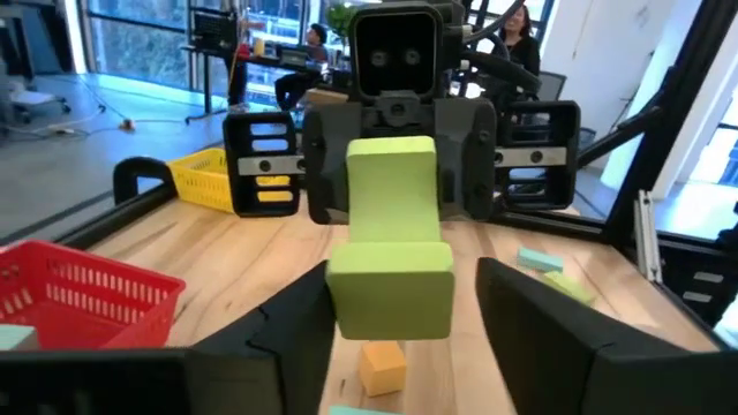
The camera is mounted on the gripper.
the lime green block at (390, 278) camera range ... 8.9 centimetres
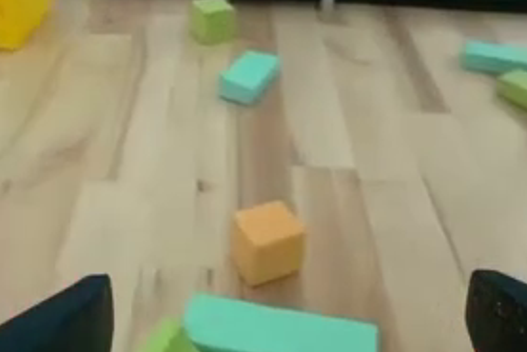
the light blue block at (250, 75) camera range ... 47.8 centimetres
